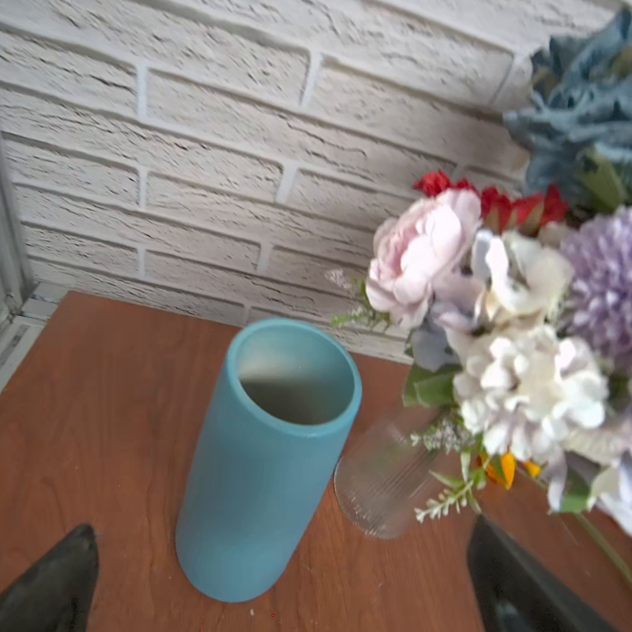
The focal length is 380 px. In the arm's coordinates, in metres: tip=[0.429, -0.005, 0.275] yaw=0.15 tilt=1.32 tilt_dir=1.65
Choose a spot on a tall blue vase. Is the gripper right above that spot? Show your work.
Tall blue vase: pixel (262, 479)
Spot straight below the gripper: below the image
Offset right in the image ~ 0.009 m
Offset up in the image ~ 0.057 m
Image right, in the arm's axes = (cos(yaw), sin(yaw)) = (cos(0.15), sin(0.15)) = (0.989, 0.149)
Image up, in the arm's axes = (-sin(yaw), cos(yaw)) = (-0.149, 0.989)
Move = offset right * image right + offset up * image up = 0.009 * (0.989, 0.149) + 0.057 * (-0.149, 0.989) = (0.000, 0.058) m
New position = tip + move = (0.429, -0.005) + (0.000, 0.058) = (0.429, 0.053) m
Distance to move = sqrt(0.000**2 + 0.058**2) = 0.058 m
Lined up (within 0.02 m)? 0.058 >= 0.02, so no
